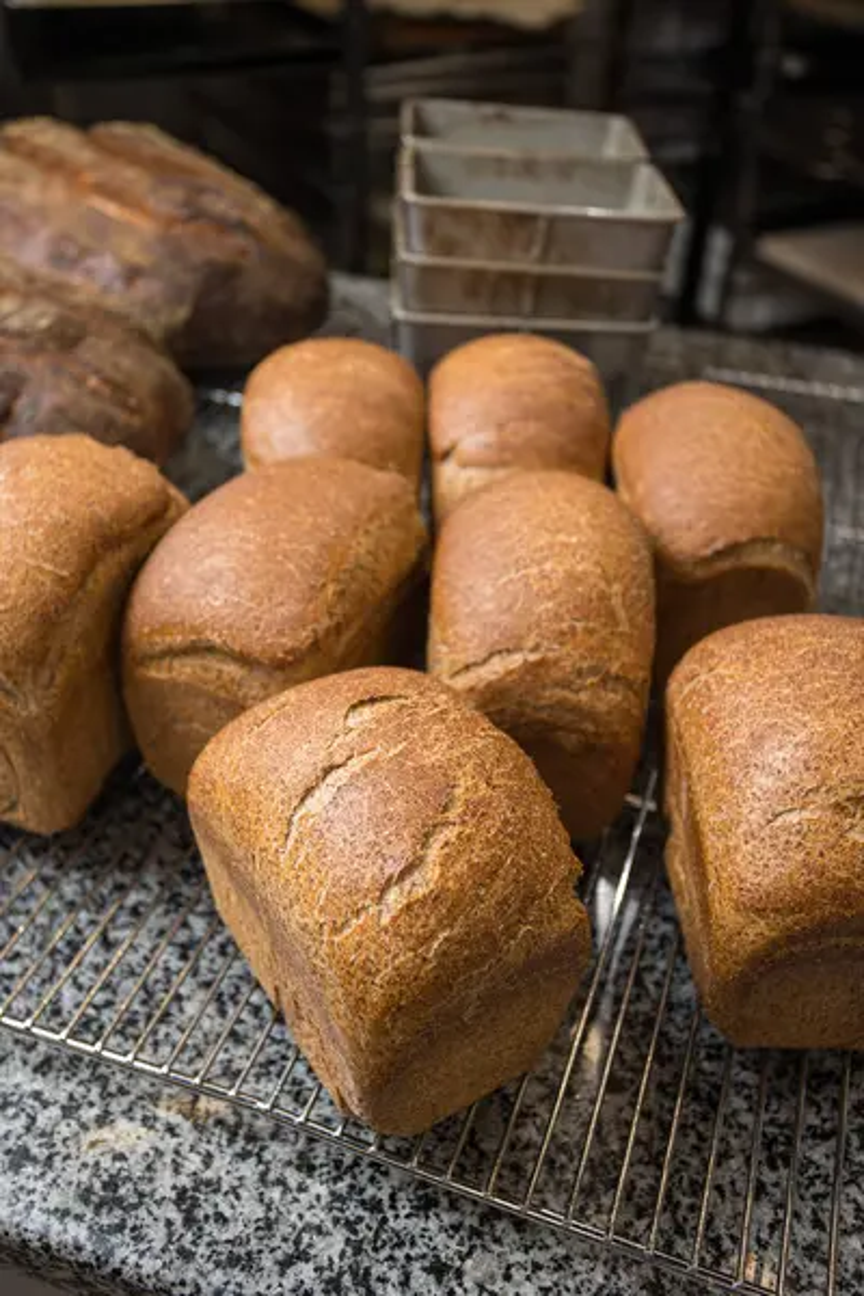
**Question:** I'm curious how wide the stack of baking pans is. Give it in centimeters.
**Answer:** 16.6 centimetres

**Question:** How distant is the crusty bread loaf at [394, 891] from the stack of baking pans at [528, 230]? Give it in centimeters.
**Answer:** 50.2 centimetres

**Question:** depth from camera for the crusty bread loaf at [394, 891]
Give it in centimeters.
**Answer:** 64.5 centimetres

